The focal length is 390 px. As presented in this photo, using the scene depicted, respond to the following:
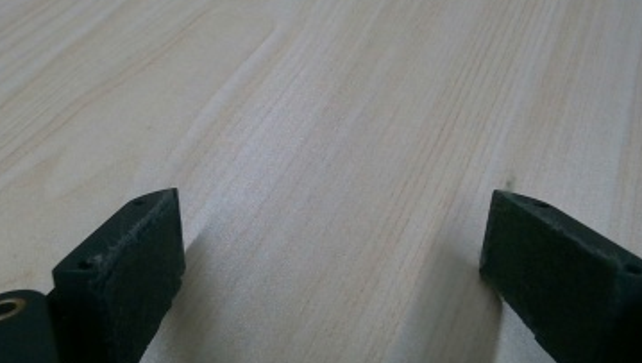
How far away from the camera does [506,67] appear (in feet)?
0.47

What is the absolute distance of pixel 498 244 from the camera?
0.286 ft

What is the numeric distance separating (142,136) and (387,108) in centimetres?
8.0

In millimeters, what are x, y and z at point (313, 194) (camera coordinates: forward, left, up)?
(114, 2, -4)

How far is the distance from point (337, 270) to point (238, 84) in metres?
0.07

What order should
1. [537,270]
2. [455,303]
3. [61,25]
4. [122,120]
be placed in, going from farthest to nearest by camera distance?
[61,25] > [122,120] > [455,303] > [537,270]

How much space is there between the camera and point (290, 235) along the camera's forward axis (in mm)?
107

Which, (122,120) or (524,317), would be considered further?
(122,120)

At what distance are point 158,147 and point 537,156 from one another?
0.12 meters

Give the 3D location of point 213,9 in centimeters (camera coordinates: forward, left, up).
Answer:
(15.1, 4.2, 6.8)

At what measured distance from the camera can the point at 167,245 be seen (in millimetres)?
79

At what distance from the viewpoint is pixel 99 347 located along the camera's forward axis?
6.0 centimetres

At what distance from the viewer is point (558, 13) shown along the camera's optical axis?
0.527ft

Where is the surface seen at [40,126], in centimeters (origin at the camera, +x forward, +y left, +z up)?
(12.0, 9.1, 1.8)

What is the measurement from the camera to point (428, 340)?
9.6 centimetres

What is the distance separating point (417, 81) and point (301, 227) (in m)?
0.07

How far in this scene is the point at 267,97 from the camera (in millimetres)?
130

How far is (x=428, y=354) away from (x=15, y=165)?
12.9 cm

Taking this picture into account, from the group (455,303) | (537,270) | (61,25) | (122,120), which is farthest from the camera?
(61,25)

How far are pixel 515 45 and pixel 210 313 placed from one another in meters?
0.14

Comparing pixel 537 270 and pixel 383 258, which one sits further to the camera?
pixel 383 258

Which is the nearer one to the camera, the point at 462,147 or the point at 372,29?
the point at 462,147

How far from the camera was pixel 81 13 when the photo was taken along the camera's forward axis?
0.15 metres
